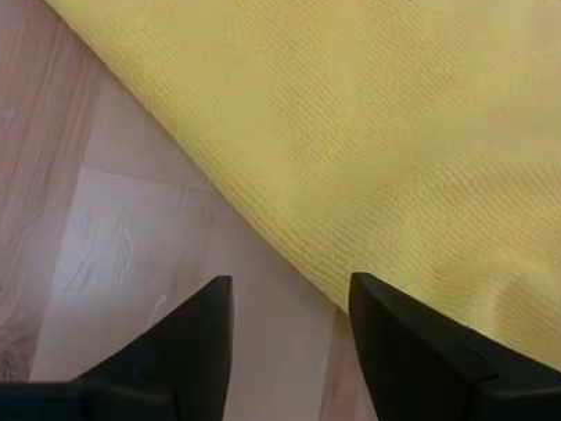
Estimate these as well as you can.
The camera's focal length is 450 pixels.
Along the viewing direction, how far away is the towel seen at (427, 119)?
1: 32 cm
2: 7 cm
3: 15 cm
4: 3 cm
3: 15 cm
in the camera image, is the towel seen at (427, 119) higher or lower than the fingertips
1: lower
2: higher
2: higher
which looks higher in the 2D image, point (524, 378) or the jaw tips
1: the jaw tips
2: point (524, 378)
1: the jaw tips
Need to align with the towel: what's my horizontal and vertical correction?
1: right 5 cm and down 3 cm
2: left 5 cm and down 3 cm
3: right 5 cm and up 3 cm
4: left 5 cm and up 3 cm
3: right 5 cm and up 3 cm
